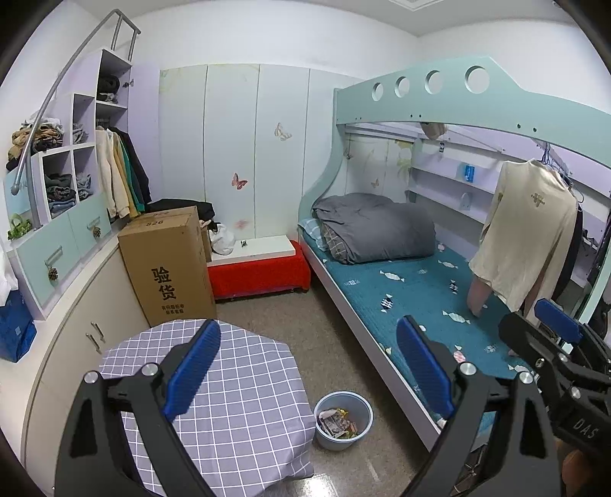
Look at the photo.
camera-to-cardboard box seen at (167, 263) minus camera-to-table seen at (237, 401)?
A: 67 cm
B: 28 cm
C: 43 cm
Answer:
A
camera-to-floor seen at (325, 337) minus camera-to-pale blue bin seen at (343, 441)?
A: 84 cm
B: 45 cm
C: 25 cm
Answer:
A
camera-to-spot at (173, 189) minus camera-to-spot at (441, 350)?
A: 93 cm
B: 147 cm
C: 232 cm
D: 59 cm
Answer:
B
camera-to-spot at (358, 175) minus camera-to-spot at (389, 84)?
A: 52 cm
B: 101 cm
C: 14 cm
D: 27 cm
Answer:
B
